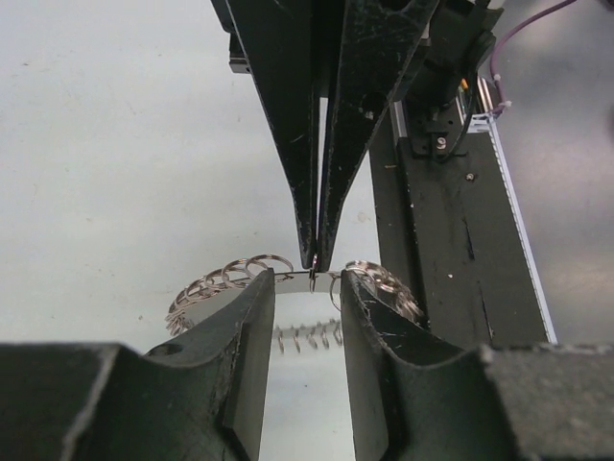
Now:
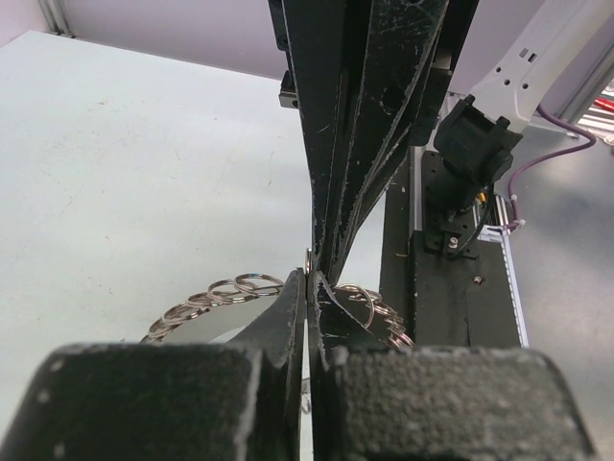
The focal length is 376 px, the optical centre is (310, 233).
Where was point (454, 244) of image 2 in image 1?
[442, 145]
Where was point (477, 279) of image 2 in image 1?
[469, 176]
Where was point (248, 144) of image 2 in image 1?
[204, 78]
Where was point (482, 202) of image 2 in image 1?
[464, 89]
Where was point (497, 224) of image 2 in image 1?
[481, 110]
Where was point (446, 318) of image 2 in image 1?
[445, 223]
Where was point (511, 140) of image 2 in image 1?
[492, 18]
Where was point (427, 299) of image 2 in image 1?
[423, 207]
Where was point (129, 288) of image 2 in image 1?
[129, 266]
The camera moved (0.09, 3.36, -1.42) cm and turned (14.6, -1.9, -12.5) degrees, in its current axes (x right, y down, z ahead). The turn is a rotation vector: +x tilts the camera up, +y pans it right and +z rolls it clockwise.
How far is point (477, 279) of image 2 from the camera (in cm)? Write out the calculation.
Same point in image 1: (469, 176)
Lens distortion: small
Without the rotation = (469, 176) rotated by (-14.6, 1.9, 12.5) degrees = (483, 309)
Disparity in y = 309 - 279 = 30 px
Pixels from centre = 309 - 233 = 76 px
Depth = (focal length * move down - pixels from centre * move ahead) / disparity = (376 * 3.36 - 76 * (-1.42)) / 30 = (1263.36 - (-107.92)) / 30 = 1371.28 / 30 = 45.7 cm
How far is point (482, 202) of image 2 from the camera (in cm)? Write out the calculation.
Same point in image 1: (464, 89)
Lens distortion: small
Without the rotation = (464, 89) rotated by (-14.6, 1.9, 12.5) degrees = (487, 225)
Disparity in y = 225 - 202 = 23 px
Pixels from centre = 225 - 233 = -8 px
Depth = (focal length * move down - pixels from centre * move ahead) / disparity = (376 * 3.36 - (-8) * (-1.42)) / 23 = (1263.36 - 11.36) / 23 = 1252 / 23 = 54.4 cm
